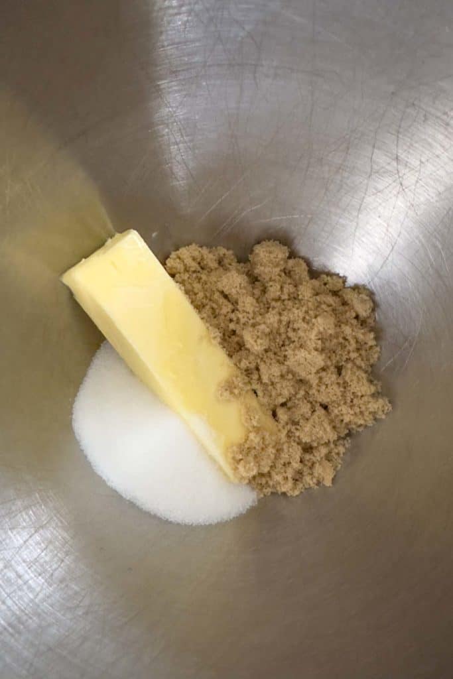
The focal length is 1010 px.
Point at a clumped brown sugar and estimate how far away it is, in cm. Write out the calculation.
Location: (290, 357)
Edges: (225, 249), (337, 469)
Span in pixels = √((337 − 225)² + (469 − 249)²) = 247 px
Actual span ≈ 11.6 cm
Depth = focal length × actual span ÷ span in pixels = 1010 × 11.6 ÷ 247 = 47.4 cm
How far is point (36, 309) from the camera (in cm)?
47.0
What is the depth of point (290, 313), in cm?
47.3
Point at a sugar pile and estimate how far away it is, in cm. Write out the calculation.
Location: (148, 448)
Edges: (82, 383), (226, 520)
Span in pixels = √((226 − 82)² + (520 − 383)²) = 199 px
Actual span ≈ 9.3 cm
Depth = focal length × actual span ÷ span in pixels = 1010 × 9.3 ÷ 199 = 47.2 cm
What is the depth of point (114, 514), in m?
0.476
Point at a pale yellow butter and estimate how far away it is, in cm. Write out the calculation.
Location: (164, 340)
Edges: (96, 250), (239, 442)
Span in pixels = √((239 − 96)² + (442 − 250)²) = 239 px
Actual span ≈ 10.9 cm
Depth = focal length × actual span ÷ span in pixels = 1010 × 10.9 ÷ 239 = 46.1 cm
